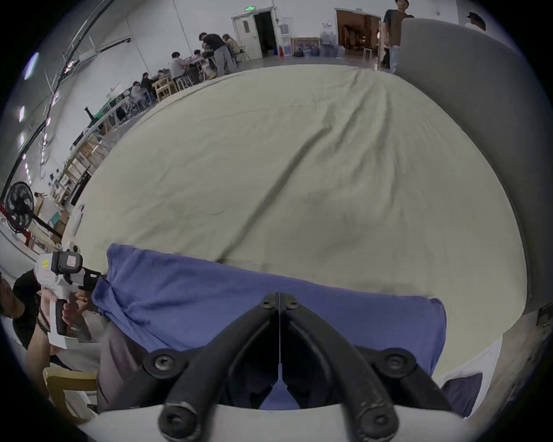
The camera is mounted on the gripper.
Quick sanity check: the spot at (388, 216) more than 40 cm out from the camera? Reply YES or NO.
NO
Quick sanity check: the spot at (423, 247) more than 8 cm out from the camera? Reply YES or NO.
YES
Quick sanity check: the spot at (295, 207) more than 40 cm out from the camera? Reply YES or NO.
NO
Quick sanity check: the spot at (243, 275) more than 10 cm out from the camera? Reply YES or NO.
YES
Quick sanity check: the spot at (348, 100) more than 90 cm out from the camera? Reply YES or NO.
NO
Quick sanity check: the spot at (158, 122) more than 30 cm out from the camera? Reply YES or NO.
YES
